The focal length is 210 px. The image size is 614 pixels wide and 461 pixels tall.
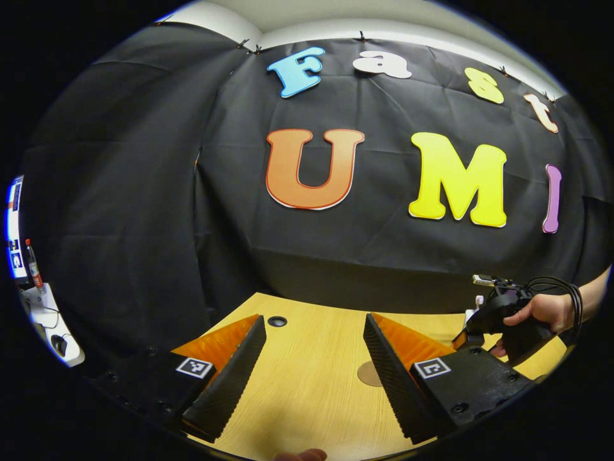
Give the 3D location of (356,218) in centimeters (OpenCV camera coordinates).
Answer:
(15.1, -4.2, 61.2)

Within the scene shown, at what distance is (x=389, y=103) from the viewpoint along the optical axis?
0.537 meters

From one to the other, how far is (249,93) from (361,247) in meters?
0.795

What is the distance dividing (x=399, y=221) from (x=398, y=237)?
5.9 centimetres

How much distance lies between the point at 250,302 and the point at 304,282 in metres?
0.207

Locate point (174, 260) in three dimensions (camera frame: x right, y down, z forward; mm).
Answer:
(-481, 119, 620)

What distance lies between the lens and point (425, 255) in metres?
0.563

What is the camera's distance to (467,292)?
535 mm

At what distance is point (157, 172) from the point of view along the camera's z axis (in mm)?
528

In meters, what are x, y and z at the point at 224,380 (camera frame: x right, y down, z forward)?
(-0.039, 0.076, 0.063)

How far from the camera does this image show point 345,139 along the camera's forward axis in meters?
0.592

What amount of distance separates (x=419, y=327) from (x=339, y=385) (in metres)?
0.365

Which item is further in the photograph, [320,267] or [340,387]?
[320,267]

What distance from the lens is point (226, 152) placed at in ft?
2.130

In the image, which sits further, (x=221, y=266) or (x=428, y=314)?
(x=221, y=266)

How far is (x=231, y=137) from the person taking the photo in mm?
641

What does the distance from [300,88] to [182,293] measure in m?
0.990

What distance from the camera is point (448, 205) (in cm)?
52.7

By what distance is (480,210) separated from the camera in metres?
0.485

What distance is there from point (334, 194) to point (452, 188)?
0.385m
